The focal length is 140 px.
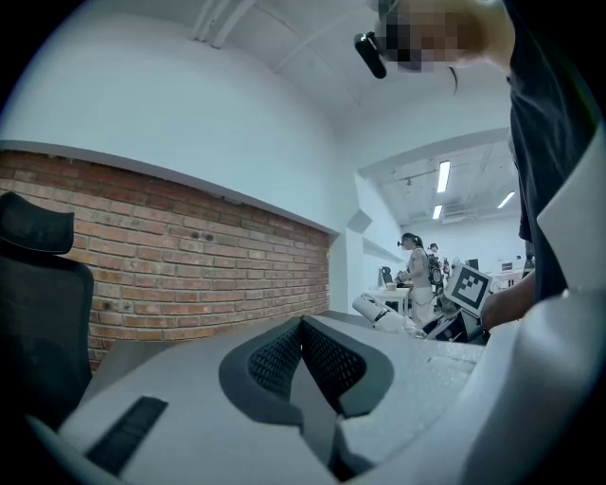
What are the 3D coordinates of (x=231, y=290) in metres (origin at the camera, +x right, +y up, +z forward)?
(-0.378, -0.251, 0.708)

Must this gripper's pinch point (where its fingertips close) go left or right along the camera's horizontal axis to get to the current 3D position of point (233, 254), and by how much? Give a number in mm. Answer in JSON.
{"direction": "left", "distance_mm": 386}

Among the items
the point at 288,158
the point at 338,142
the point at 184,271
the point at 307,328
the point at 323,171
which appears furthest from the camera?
the point at 338,142

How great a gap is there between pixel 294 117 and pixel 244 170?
93.5 cm

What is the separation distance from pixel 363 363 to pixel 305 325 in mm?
53

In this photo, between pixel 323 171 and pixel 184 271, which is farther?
pixel 323 171

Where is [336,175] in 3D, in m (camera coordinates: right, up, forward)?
(0.388, 0.762, 1.488)

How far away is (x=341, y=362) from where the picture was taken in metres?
0.064

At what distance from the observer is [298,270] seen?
1.086 meters

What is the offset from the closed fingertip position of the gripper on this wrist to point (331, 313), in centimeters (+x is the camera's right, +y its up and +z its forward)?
(21.8, -46.8, 89.6)

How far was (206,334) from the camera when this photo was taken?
1.872 ft

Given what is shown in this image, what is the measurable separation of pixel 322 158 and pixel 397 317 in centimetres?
149.5

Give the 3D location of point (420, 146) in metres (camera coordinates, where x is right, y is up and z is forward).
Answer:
(1.154, 0.948, 0.989)

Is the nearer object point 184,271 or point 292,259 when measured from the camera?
point 184,271

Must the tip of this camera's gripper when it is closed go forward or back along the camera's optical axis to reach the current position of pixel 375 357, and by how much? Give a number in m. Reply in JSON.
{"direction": "back", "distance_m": 0.058}

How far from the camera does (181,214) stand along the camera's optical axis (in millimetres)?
572

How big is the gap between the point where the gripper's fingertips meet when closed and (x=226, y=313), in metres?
0.758

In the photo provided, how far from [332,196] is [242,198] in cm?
90.3

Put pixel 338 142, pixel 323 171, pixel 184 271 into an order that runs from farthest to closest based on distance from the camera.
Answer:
1. pixel 338 142
2. pixel 323 171
3. pixel 184 271

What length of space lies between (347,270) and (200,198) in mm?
1239

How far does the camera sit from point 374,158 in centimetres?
131.8

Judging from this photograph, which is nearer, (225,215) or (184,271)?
(184,271)

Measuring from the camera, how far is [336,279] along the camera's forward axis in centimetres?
132.6

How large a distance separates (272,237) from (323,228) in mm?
490

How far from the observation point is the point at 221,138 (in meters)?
0.609

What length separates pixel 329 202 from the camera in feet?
4.247

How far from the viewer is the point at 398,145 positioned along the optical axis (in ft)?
3.749
